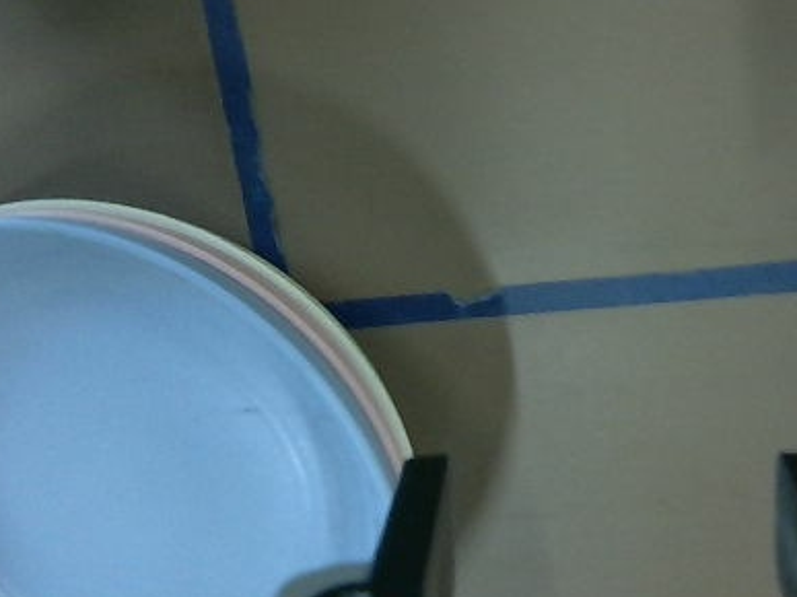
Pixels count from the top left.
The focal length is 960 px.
How far in front of the end effector tip, along its axis, is the white plate located at column 114, row 451?
Options: 7.9 cm | 24.8 cm | 14.0 cm | 4.5 cm
Answer: 14.0 cm
Q: lateral offset of the white plate located at column 114, row 451 from the end effector's fingertips.
Options: left by 15.1 cm | right by 15.1 cm
Answer: left by 15.1 cm
